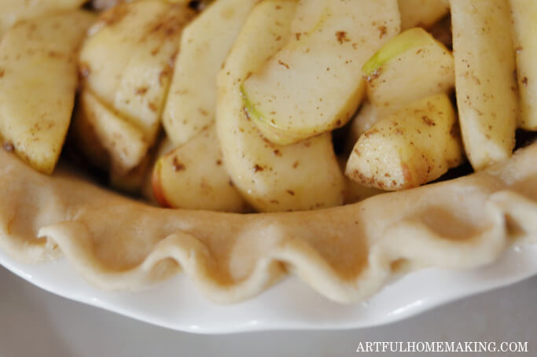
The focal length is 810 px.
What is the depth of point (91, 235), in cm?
21.6
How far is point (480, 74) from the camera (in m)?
0.212
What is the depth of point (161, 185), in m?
0.236
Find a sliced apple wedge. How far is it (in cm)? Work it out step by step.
Location: (408, 146)
Edge pixels: (351, 178), (456, 120)
Apparent size = sqrt((456 - 351)^2 + (178 - 120)^2) = 120 px
Real size: about 3.2 cm
Distance = focal length * real size / apparent size = 810 * 3.2 / 120 = 21.6 cm
